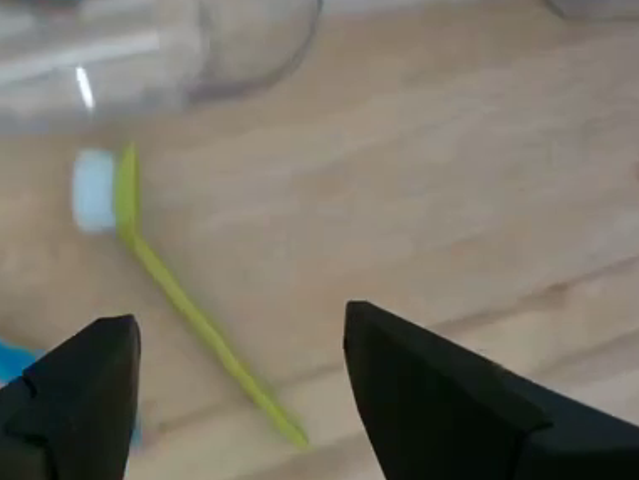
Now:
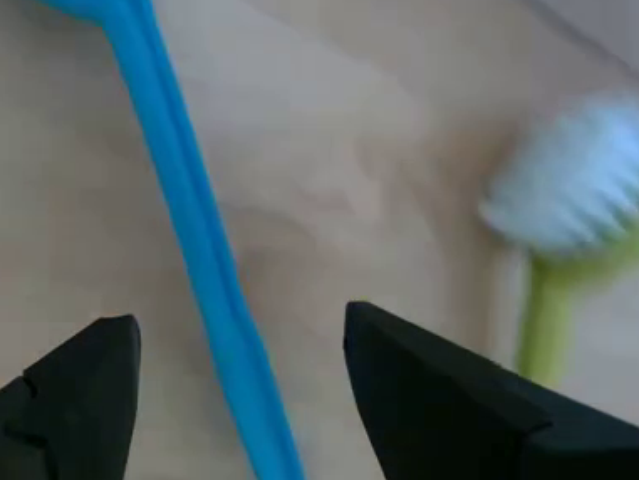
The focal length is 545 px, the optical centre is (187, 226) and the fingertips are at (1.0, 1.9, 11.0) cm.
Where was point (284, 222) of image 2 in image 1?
[3, 295]
